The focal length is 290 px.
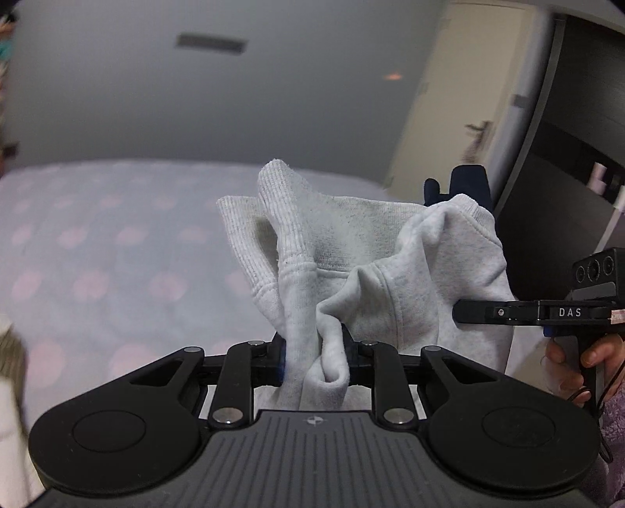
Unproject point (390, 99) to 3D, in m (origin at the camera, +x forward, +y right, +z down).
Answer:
(1.805, 0.590, -1.182)

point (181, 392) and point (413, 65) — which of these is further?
point (413, 65)

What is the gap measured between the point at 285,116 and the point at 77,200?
4.580 feet

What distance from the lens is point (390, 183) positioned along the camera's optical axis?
7.394 ft

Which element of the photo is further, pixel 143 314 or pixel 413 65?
pixel 413 65

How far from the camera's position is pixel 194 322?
418mm

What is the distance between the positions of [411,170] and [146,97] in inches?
74.57

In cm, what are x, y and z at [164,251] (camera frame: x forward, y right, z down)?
(53.3, -29.5, -2.0)

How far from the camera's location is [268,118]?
1635mm

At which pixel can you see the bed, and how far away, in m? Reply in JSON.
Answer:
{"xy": [117, 242], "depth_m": 0.510}

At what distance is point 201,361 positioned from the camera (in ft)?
0.29

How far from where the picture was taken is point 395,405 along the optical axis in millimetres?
63

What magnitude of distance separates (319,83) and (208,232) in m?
1.47

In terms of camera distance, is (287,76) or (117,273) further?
(287,76)

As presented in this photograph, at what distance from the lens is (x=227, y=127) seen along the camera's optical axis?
157.2cm

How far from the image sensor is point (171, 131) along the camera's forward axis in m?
1.45

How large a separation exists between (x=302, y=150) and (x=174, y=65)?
101.4 centimetres

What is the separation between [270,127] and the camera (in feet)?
5.49
